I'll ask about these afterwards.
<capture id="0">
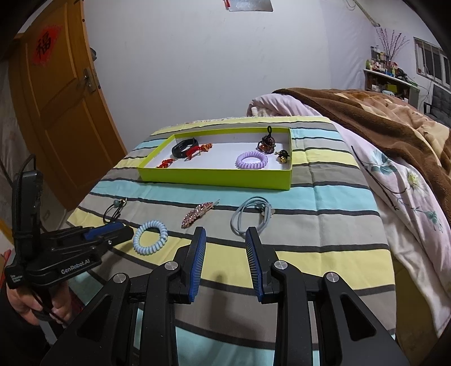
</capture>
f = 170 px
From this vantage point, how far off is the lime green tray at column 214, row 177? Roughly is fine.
About 25 cm.
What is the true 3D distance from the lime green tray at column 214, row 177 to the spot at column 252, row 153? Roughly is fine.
About 9 cm.
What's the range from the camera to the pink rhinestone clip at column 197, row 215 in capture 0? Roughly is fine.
About 22 cm.
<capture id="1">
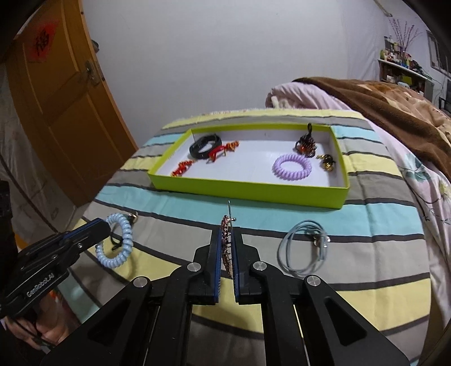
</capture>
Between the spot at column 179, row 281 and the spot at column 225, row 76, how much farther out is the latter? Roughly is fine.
About 101 cm.
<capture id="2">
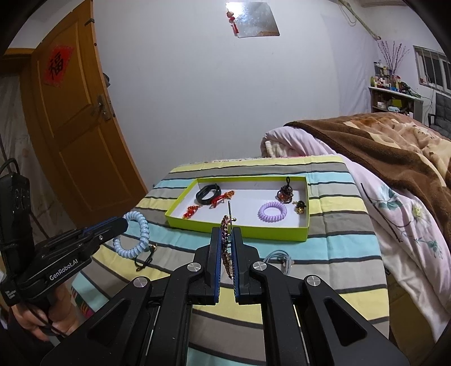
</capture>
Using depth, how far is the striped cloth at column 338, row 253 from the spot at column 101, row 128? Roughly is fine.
About 126 cm.
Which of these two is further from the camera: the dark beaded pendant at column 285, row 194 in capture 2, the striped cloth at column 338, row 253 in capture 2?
The dark beaded pendant.
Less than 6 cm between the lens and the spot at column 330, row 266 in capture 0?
No.
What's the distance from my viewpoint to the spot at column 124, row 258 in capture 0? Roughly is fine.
About 19 cm.
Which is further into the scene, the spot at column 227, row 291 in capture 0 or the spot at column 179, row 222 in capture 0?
The spot at column 179, row 222 in capture 0.
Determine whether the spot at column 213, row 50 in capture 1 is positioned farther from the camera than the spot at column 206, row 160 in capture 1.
Yes.
